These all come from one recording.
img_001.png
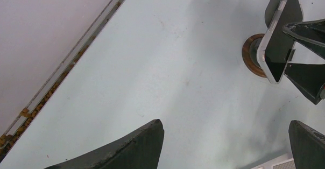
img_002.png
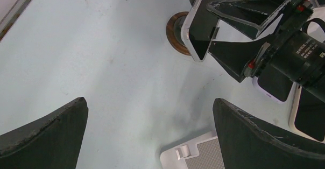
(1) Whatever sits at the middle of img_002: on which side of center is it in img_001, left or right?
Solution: Right.
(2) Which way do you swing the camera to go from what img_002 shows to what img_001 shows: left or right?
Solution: Left.
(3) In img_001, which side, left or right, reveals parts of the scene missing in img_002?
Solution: Left.
